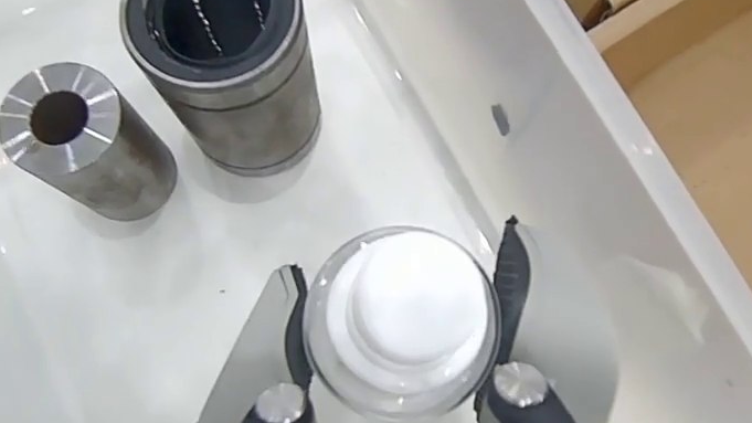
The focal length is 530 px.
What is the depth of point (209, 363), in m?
0.200
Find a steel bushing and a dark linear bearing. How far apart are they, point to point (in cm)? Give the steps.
Steel bushing: at (84, 147), depth ≈ 16.0 cm
Dark linear bearing: at (230, 60), depth ≈ 14.7 cm
Gap in the image plane ≈ 5.4 cm
Depth gap = 16.0 - 14.7 = 1.3 cm
Straight-line distance = √(gap in the image plane² + depth gap²) = √(5.4² + 1.3²) = 5.6 cm
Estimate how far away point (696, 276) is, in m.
0.119
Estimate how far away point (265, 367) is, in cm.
9.7
